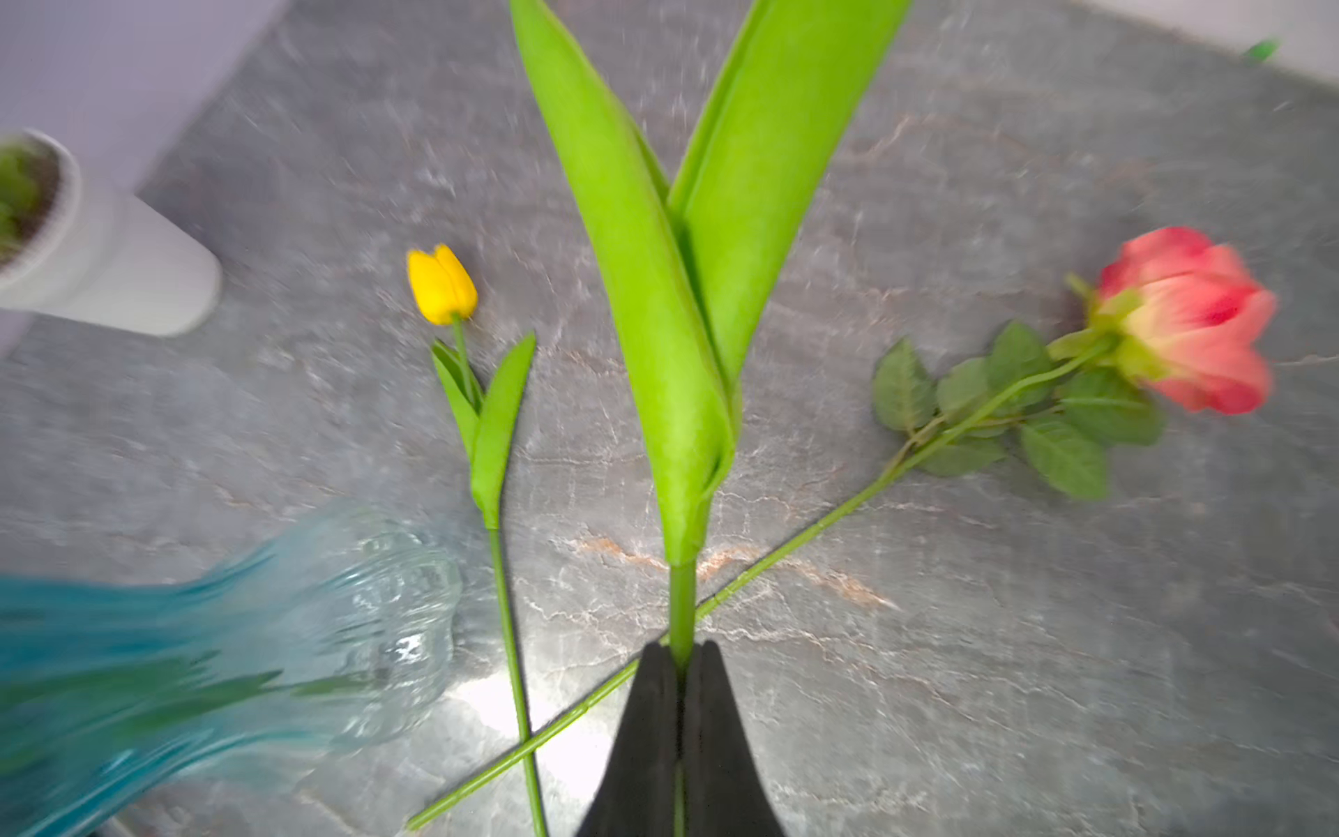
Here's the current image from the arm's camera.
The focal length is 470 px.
### Judging by the image, how wide do you think the yellow tulip is (centimetres)? Round it. Reply in plain English.
The yellow tulip is roughly 3 centimetres across.

